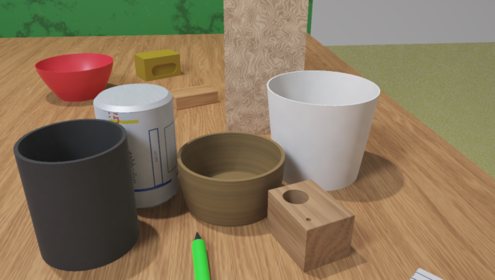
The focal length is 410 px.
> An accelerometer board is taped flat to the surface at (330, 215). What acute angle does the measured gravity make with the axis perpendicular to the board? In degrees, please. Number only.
0
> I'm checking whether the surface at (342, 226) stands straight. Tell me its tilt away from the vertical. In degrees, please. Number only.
0
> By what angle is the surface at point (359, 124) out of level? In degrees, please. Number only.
84
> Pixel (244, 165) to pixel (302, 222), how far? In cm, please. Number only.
15
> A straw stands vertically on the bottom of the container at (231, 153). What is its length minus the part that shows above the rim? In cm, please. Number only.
5
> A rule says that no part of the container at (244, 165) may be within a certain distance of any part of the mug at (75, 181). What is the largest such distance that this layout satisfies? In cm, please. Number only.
4
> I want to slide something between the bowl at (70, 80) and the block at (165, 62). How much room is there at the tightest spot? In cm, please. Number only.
6
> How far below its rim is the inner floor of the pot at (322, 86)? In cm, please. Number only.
10
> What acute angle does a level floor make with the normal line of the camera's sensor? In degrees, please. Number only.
25
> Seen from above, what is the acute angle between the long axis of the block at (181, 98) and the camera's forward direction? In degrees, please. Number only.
60
